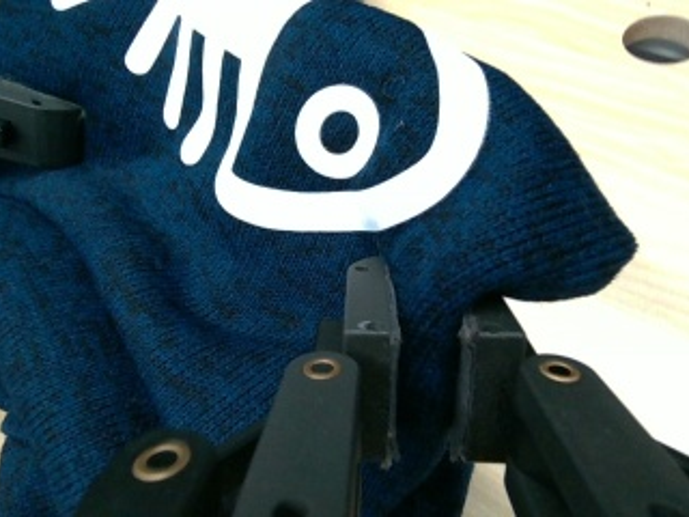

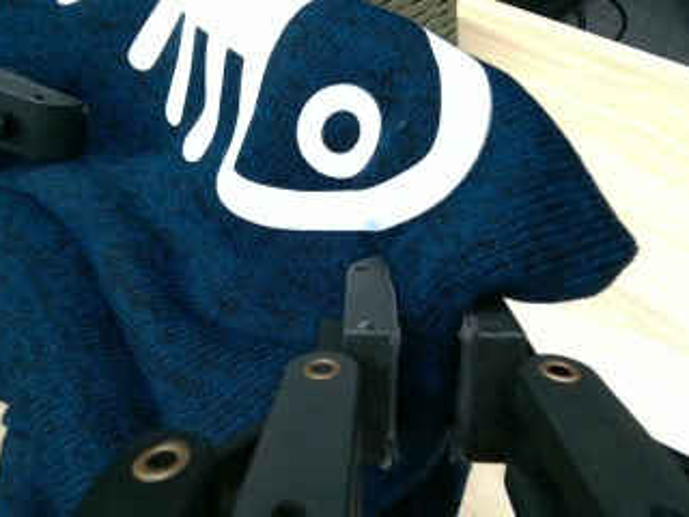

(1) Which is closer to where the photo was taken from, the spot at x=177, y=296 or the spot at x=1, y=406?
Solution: The spot at x=177, y=296 is the nearer one.
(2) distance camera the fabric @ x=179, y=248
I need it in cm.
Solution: Approximately 11.0 cm.
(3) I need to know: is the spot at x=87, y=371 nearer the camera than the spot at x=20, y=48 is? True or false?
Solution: True.
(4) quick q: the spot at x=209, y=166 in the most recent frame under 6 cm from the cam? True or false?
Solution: False.
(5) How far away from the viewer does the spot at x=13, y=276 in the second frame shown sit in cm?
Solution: 10.6 cm, roughly.
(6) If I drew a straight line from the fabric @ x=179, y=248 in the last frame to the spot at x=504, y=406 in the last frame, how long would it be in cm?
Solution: They're about 7.7 cm apart.
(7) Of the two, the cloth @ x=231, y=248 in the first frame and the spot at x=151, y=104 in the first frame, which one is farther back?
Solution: It's the spot at x=151, y=104 in the first frame.
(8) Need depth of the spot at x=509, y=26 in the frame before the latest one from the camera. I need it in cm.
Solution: Around 34.6 cm.
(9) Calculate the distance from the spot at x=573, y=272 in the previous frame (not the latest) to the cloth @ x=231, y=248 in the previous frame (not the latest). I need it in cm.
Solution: About 8.1 cm, straight-line.
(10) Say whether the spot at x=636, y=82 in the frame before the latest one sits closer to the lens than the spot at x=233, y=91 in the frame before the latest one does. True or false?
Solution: False.
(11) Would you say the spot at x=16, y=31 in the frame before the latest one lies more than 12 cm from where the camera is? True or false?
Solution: True.
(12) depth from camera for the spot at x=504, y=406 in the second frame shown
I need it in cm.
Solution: Roughly 7.4 cm.
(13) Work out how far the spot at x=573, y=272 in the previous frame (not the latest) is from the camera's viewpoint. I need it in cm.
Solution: It's roughly 7.8 cm from the lens.
